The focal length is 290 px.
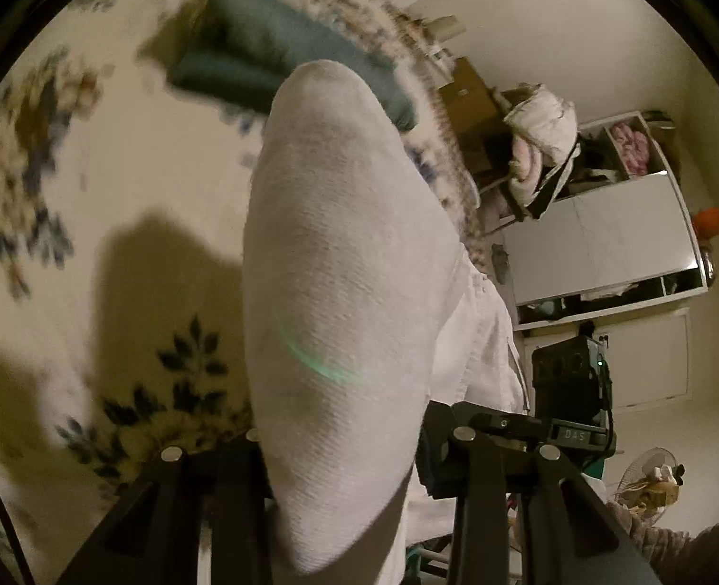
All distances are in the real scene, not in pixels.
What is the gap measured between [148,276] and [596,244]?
277.7 cm

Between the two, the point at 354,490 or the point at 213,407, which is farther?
the point at 213,407

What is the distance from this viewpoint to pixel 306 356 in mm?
66

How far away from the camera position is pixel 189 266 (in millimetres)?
199

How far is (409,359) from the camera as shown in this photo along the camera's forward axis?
0.076 meters

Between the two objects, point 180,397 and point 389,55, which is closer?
point 180,397

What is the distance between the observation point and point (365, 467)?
0.064 m

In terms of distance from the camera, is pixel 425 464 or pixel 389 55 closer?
pixel 425 464

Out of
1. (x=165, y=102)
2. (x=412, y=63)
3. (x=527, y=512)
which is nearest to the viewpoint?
(x=527, y=512)

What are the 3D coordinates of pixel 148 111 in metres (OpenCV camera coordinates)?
(-0.191, -0.168, 0.174)

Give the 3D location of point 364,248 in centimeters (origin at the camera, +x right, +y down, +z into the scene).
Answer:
(0.1, -1.1, 7.3)

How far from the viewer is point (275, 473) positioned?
0.062 metres

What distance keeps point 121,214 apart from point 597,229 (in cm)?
283.5

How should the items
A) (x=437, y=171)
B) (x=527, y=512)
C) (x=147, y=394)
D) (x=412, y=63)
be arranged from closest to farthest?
(x=527, y=512) < (x=147, y=394) < (x=437, y=171) < (x=412, y=63)

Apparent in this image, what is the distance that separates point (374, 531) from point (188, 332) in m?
0.187

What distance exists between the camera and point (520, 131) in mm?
1352

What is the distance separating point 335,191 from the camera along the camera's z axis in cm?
7.5

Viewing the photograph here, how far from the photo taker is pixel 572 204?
6.589ft

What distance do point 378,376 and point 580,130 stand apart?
234.4 cm

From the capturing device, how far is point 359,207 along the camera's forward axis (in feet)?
0.246

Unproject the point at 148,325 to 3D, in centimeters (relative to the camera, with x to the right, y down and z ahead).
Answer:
(-15.0, 2.2, 16.8)

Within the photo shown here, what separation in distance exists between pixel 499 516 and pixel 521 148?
6.093ft

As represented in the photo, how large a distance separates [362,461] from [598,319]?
10.088 ft
